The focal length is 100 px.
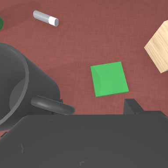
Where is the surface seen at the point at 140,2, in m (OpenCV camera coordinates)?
(0.123, -0.176, 0.212)

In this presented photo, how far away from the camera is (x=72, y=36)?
0.202 metres

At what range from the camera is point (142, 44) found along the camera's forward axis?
0.603 ft

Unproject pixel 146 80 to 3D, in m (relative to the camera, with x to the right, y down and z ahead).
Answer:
(0.106, -0.006, 0.165)

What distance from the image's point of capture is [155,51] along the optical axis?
16.1cm

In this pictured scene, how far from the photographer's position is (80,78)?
17.6 cm

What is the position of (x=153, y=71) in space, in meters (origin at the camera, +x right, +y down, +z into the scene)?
(0.120, -0.021, 0.167)

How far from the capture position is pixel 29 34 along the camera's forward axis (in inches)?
8.34

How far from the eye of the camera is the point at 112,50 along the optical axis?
0.609 ft

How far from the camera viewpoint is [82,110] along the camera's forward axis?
161 millimetres

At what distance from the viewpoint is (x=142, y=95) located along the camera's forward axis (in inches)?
6.24

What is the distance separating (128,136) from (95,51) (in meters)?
0.166

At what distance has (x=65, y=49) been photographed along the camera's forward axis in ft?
0.640

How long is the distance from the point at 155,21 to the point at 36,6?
25.4cm

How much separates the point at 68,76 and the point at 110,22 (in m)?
0.142

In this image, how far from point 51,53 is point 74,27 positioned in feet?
0.238
